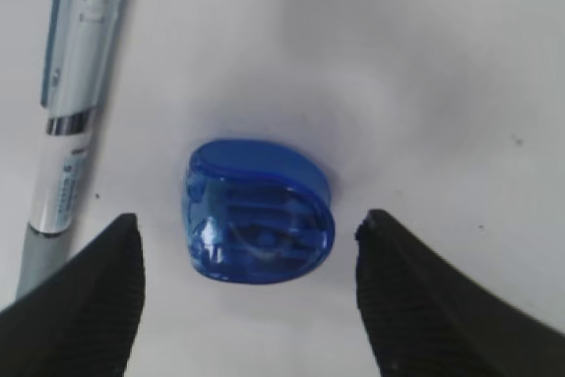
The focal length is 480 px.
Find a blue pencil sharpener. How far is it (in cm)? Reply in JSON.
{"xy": [260, 226], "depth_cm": 12.4}
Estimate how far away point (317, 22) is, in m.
0.118
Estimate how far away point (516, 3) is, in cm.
11.2
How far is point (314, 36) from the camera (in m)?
0.120
